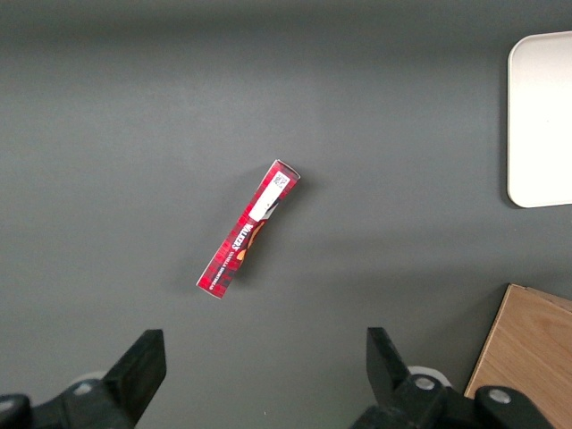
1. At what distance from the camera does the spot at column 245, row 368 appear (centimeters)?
Around 60.3 cm
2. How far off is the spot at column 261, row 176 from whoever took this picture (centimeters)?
Around 55.8 cm
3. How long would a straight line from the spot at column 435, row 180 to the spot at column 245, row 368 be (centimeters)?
Around 45.0 cm
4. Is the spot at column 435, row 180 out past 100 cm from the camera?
No
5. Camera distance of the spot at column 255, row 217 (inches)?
Around 19.3 in
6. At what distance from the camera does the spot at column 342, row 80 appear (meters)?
Around 0.528 m
